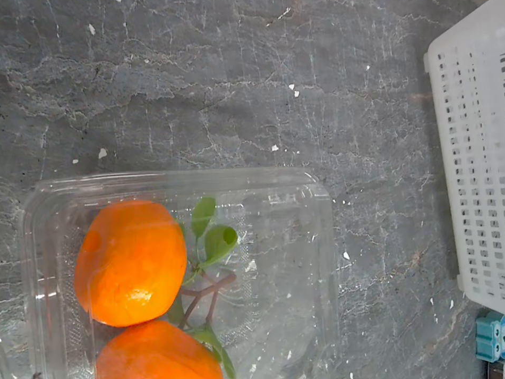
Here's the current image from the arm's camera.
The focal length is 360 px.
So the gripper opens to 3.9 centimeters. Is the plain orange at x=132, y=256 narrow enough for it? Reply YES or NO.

NO

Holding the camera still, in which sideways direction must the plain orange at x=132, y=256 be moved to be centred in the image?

right

